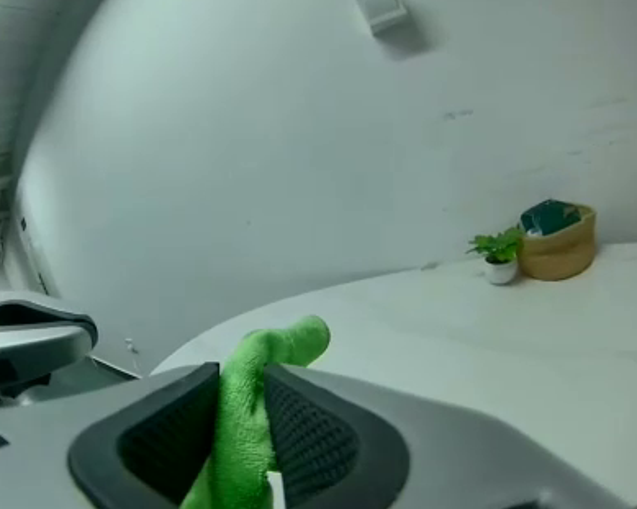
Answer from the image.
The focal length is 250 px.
Question: Need depth of the surface at (31, 115) from the camera. Use centimetres. Leave out the unit.
Answer: 89.0

Question: The surface at (452, 151) — depth, in centimetres? Leave out the unit.
Answer: 52.2

Question: How far off is the surface at (31, 115) from the surface at (321, 233), in centimetres? Leave out the unit.
Answer: 240.6

Question: What's the 3D distance the surface at (108, 331) to the surface at (452, 151), in centimetres? Leave out the unit.
Answer: 213.7

